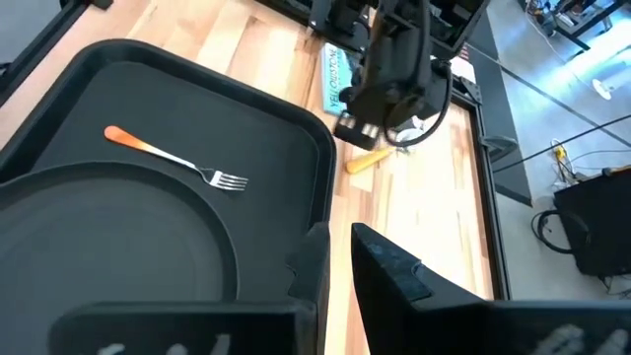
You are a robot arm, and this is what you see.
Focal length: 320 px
> what depth is point (99,121) at
A) 0.377 m
B) 1.474 m
C) 0.745 m
D) 2.918 m
A) 0.377 m
> what depth is point (604,187) at
A) 0.971 m
B) 9.035 m
C) 2.043 m
D) 4.296 m
C) 2.043 m
> what depth is point (366,264) at
A) 0.087 m
B) 0.040 m
A) 0.087 m
> what depth is point (590,30) at
A) 1.907 m
B) 8.504 m
C) 4.027 m
C) 4.027 m
